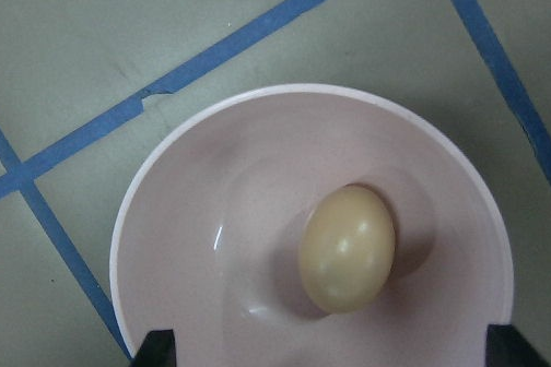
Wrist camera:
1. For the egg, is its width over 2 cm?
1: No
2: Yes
2
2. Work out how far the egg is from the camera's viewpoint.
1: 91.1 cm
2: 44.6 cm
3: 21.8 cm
3
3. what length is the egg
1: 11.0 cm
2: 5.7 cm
2
